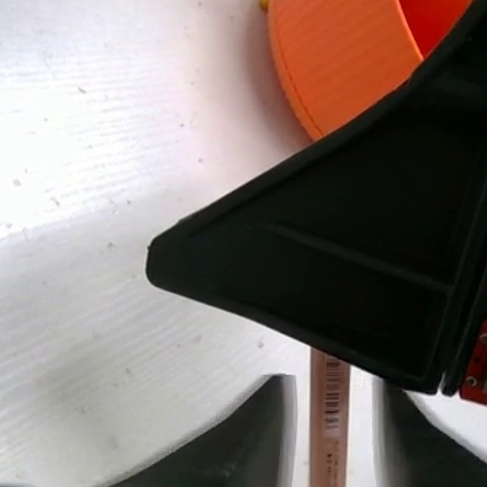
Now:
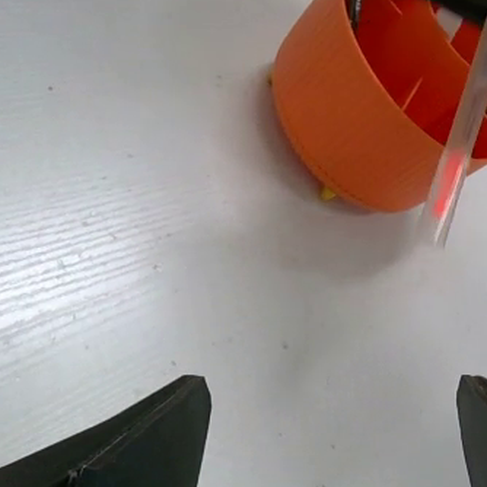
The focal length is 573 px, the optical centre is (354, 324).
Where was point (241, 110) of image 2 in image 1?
[226, 39]
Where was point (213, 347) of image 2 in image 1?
[178, 349]
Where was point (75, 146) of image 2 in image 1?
[6, 71]
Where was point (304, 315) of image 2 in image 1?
hidden
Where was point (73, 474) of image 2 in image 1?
on the gripper
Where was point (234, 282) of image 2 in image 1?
hidden
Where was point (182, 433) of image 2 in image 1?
on the gripper
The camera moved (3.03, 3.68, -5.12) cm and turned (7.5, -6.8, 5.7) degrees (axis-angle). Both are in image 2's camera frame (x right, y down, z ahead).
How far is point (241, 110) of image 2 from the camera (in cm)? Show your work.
Match in image 1: (226, 39)
Lens distortion: small
Without the rotation = (226, 39) rotated by (-7.5, 6.8, -5.7) degrees = (279, 142)
Parallax in x = 279 - 241 = 38 px
Pixels from centre = 279 - 354 = -75 px
Depth = (focal length * move right - pixels from centre * move ahead) / parallax = (573 * 3.03 - (-75) * (-5.12)) / 38 = (1736.19 - 384) / 38 = 1352.19 / 38 = 35.6 cm
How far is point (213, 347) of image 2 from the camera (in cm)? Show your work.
Match in image 1: (178, 349)
Lens distortion: small
Without the rotation = (178, 349) rotated by (-7.5, 6.8, -5.7) degrees = (255, 437)
Parallax in y = 437 - 347 = 90 px
Pixels from centre = 437 - 324 = 113 px
Depth = (focal length * move down - pixels from centre * move ahead) / parallax = (573 * 3.68 - 113 * (-5.12)) / 90 = (2108.64 - (-578.56)) / 90 = 2687.2 / 90 = 29.9 cm
